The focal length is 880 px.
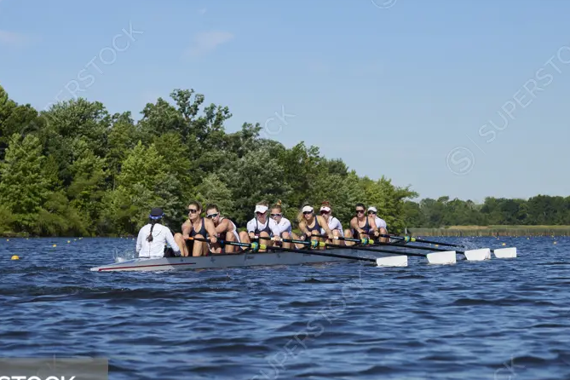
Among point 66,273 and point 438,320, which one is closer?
point 438,320

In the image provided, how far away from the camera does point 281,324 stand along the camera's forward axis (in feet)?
41.8

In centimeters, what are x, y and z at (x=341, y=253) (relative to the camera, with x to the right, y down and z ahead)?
(175, 198, 2750)

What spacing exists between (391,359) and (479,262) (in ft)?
70.0

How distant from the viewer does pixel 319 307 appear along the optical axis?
1517 centimetres

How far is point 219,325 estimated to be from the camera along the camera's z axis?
1259 cm

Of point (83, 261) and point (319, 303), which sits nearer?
point (319, 303)

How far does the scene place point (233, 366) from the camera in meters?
9.27

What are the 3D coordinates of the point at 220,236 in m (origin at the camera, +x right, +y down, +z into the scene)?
(-1.75, 1.26, 23.91)

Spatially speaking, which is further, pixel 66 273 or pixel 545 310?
pixel 66 273

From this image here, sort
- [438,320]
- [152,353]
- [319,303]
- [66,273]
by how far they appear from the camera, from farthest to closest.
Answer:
[66,273] → [319,303] → [438,320] → [152,353]

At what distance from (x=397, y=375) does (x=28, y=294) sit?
10.4 m

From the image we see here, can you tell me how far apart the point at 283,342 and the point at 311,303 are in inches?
188

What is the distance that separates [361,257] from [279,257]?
2.39m

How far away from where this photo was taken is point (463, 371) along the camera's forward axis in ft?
29.4

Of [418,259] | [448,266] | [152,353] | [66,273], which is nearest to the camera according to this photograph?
[152,353]

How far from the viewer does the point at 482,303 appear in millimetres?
15738

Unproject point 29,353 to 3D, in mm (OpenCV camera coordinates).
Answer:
(-2902, 1854, 10038)

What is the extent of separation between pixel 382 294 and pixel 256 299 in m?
2.86

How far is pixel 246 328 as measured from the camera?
1224 centimetres

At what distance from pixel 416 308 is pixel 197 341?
513cm

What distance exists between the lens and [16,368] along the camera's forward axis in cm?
907

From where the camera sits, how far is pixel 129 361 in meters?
9.57
